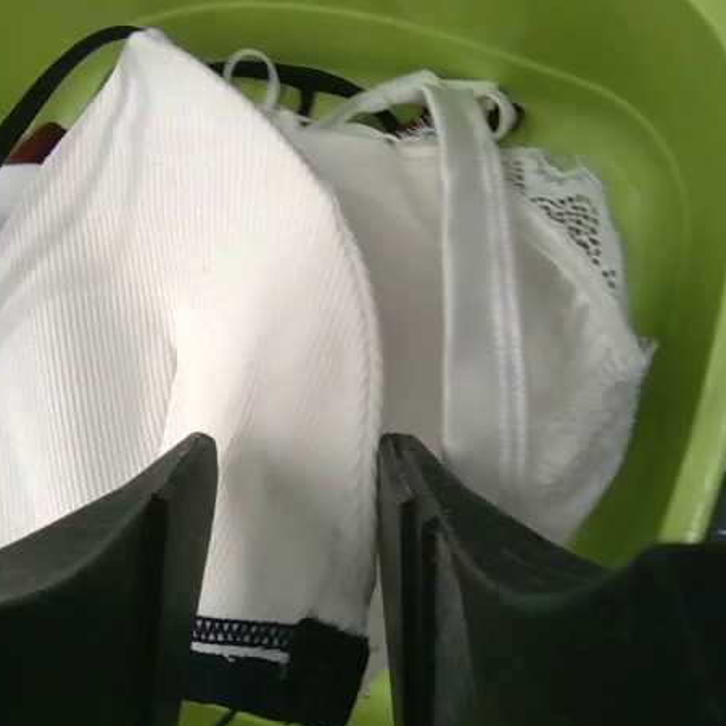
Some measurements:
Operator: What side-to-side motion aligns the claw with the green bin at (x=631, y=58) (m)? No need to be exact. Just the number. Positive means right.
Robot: +0.09
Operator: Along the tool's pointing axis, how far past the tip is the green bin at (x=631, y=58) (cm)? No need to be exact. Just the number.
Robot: 11
